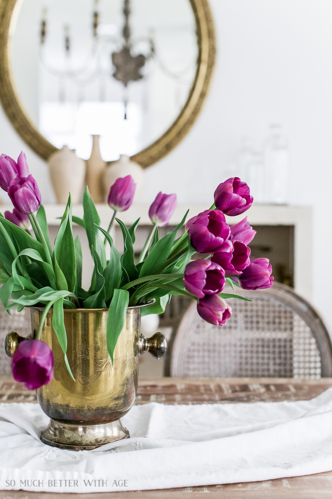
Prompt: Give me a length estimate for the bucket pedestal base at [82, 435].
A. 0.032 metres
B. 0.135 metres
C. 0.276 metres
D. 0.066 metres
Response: B.

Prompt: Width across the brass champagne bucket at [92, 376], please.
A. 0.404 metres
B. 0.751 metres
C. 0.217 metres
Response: C.

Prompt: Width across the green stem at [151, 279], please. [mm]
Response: 7 millimetres.

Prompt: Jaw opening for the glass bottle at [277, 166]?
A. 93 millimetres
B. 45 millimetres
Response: A.

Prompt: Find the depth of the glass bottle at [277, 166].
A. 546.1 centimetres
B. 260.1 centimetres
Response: B.

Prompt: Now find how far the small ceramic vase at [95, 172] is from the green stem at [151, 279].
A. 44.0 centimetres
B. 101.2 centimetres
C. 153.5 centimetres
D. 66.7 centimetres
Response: C.

